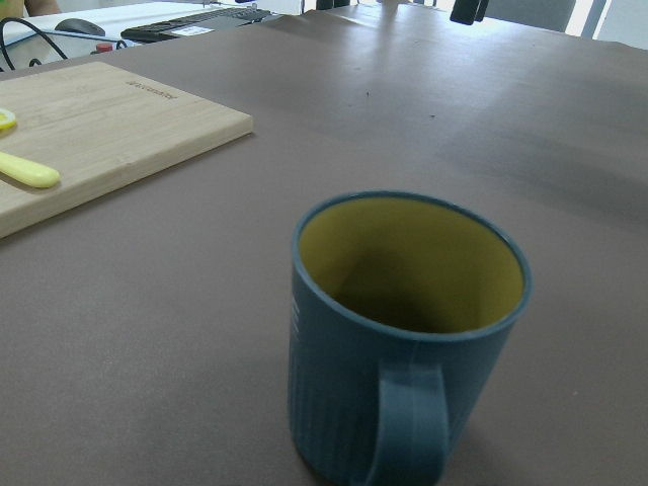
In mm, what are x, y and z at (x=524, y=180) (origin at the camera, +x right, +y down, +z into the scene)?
(186, -60, 436)

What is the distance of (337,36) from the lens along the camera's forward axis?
2.762 feet

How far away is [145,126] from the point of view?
41.5 centimetres

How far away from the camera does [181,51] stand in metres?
0.678

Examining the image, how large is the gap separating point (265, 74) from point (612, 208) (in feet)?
1.442

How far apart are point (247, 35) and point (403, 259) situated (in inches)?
27.58

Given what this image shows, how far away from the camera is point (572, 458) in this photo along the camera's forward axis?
0.208 m

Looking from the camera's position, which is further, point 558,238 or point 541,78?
point 541,78

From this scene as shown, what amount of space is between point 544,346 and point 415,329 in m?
0.093

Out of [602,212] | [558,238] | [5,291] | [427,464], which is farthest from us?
[602,212]

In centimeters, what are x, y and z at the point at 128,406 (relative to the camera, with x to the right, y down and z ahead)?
(-8.7, 7.2, 20.9)

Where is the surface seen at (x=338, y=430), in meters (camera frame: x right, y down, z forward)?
(0.005, 0.064, 0.164)

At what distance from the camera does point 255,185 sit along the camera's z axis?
0.381m

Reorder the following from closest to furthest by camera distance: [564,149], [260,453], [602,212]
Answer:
[260,453]
[602,212]
[564,149]

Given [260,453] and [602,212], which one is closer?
[260,453]

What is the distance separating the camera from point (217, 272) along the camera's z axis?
0.289 m

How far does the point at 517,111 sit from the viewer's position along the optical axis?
1.958 ft

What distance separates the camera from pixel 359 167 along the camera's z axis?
427 mm

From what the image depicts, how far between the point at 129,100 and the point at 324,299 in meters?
0.405

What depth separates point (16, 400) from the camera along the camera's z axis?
20.6cm

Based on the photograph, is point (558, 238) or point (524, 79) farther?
point (524, 79)

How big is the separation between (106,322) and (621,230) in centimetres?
38.0

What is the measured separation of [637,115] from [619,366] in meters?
0.515
